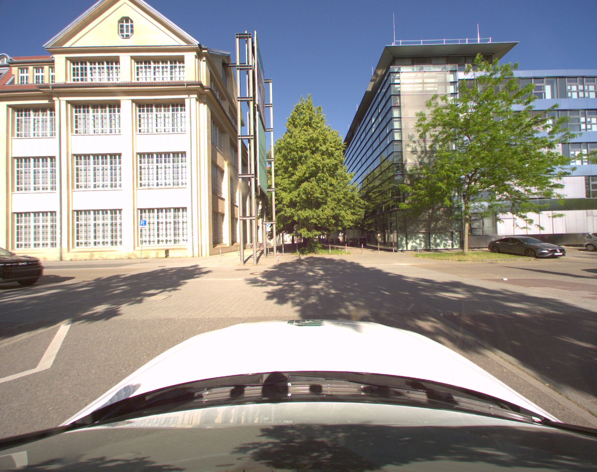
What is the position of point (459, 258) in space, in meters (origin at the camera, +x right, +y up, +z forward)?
(10.89, -1.59, 15.48)

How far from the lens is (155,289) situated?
7.30 m

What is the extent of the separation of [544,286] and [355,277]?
5.56m

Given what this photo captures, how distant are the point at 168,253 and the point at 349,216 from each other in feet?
57.2

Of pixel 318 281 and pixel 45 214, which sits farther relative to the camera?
pixel 45 214

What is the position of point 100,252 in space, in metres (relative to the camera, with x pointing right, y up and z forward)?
(-18.67, -1.59, 20.60)

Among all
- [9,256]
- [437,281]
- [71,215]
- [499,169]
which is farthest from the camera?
[71,215]

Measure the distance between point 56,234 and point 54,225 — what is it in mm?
2008

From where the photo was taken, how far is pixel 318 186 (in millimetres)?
17894

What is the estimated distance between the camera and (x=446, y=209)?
20.9 meters

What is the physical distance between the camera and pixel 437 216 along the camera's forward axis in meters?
20.9

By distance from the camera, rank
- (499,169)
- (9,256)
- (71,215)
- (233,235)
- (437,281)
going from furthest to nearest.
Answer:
1. (233,235)
2. (71,215)
3. (499,169)
4. (9,256)
5. (437,281)

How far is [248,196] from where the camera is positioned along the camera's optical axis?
40120mm

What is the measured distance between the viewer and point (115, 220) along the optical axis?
2163 cm

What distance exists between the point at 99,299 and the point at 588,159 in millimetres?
25329

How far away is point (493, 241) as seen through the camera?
61.2 ft

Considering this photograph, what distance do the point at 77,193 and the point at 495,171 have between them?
34834mm

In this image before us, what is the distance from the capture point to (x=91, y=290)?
718 cm

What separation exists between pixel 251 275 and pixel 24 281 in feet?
28.2

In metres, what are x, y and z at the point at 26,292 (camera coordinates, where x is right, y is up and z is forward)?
(-8.96, -1.84, 7.25)

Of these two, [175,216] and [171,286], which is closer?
[171,286]

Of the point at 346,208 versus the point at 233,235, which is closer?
the point at 346,208

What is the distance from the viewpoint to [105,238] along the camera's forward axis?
71.1ft
